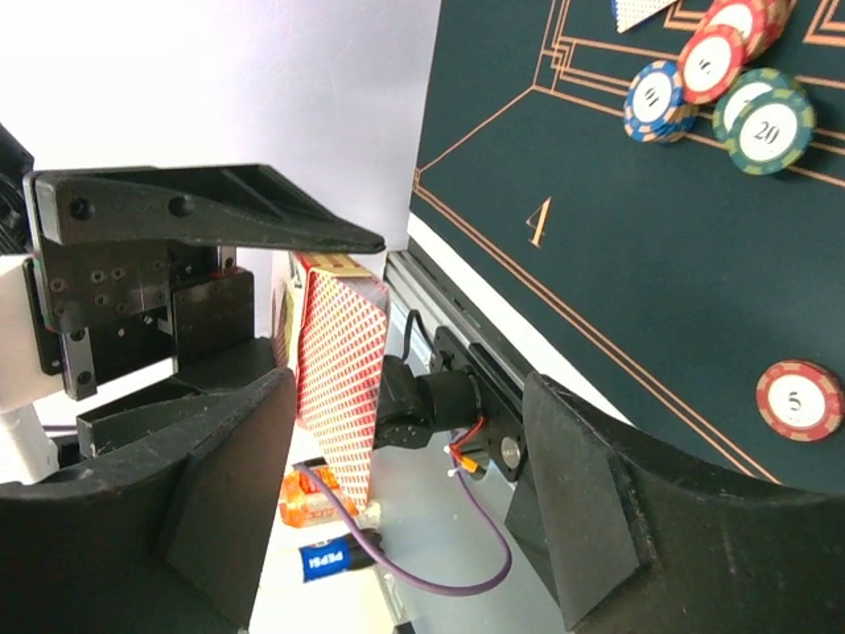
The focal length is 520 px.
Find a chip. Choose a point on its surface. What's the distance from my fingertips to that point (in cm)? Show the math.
Where the fingertips would meet: at (409, 380), depth ≈ 14.9 cm
Chip: at (799, 395), depth ≈ 26.0 cm
Ahead = object depth − fingertip depth = 26.0 − 14.9 = 11.1 cm
Right of the fingertips ≈ 19.5 cm
Down from the fingertips ≈ 2.2 cm
Straight-line distance = √(ahead² + right² + down²) = √(11.1² + 19.5² + 2.2²) = 22.5 cm
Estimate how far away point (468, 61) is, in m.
0.54
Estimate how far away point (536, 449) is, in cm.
13.2
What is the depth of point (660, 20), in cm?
32.6
